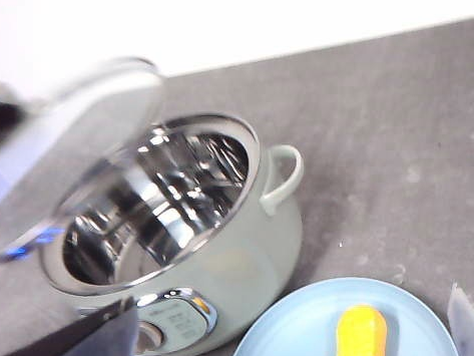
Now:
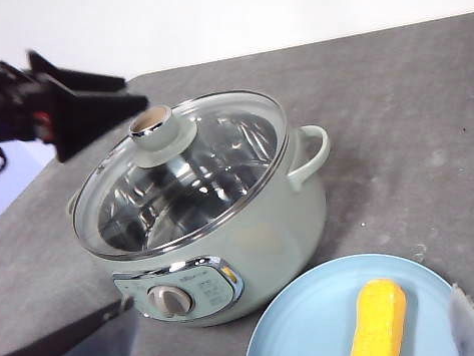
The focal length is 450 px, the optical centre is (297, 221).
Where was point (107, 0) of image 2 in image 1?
[70, 12]
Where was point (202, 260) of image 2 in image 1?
[173, 292]
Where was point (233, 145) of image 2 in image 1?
[203, 165]
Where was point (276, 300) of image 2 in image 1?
[252, 329]
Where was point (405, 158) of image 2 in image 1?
[381, 175]
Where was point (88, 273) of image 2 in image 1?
[54, 302]
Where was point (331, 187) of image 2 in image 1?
[306, 205]
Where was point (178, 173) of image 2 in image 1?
[146, 196]
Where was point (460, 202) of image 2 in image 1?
[438, 220]
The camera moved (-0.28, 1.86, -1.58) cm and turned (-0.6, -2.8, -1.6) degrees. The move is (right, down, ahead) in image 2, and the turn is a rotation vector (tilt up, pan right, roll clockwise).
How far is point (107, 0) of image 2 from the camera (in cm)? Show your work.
In image 1: (70, 12)
Lens distortion: small
With the camera's turn undone = (70, 12) rotated by (0.6, 2.8, 1.6) degrees = (102, 5)
Shift in x = 102 − 107 = -5 px, too small to triangulate
Depth ≈ 89.5 cm
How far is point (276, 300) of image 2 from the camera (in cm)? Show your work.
In image 1: (252, 329)
Lens distortion: small
With the camera's turn undone = (252, 329) rotated by (0.6, 2.8, 1.6) degrees = (271, 323)
Shift in y = 323 − 300 = 23 px
Pixels from centre = 323 − 221 = 102 px
Depth = (focal length × move down − pixels from centre × move ahead) ÷ shift = (450 × 1.86 − 102 × (-1.58)) ÷ 23 = (837 − (-161.16)) ÷ 23 = 998.16 ÷ 23 = 43.4 cm
